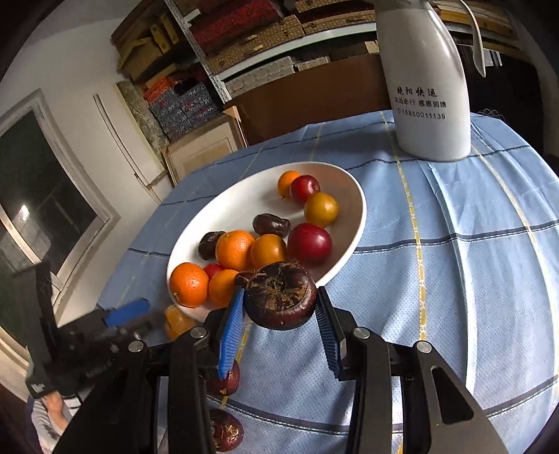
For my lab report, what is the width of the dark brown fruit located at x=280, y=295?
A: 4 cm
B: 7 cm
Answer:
A
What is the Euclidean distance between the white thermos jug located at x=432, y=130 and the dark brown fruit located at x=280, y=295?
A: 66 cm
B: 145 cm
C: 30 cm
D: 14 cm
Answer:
C
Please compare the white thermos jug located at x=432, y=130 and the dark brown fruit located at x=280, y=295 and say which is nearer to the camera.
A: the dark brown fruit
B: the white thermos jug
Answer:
A
